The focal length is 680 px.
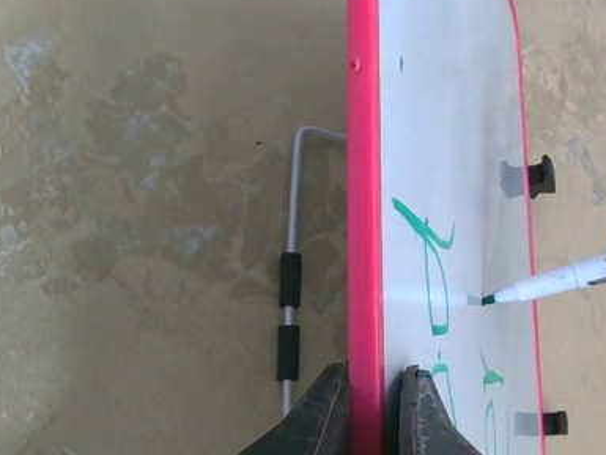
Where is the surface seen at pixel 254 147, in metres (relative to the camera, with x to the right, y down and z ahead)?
(-0.023, -0.039, 0.347)

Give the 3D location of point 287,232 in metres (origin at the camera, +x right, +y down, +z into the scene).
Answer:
(-0.007, 0.003, 0.343)

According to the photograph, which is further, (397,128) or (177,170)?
(177,170)

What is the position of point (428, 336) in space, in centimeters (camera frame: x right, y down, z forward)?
(3.1, 2.7, 16.4)

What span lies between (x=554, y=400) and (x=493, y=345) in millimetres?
190

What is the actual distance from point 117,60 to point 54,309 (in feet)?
0.380

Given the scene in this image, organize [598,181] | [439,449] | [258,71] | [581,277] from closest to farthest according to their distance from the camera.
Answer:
[439,449]
[581,277]
[258,71]
[598,181]

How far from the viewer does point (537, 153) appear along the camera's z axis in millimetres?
443

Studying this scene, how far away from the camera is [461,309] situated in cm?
20.5

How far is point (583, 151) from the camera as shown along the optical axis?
0.467 metres

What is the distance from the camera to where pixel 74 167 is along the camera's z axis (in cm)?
30.6

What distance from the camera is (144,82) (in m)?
0.330

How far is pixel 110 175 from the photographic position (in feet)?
1.023

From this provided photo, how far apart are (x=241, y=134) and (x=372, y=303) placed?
22.8 cm

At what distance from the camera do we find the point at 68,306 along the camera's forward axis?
11.45 inches

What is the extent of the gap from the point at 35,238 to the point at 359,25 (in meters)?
0.193

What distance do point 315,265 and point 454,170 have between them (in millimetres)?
144

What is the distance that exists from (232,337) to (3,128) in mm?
127

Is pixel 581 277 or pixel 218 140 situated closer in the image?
pixel 581 277

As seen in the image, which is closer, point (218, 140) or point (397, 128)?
point (397, 128)

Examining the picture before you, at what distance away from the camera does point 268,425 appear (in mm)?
314

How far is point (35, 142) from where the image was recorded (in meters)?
0.302

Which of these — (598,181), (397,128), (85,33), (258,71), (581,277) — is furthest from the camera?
(598,181)
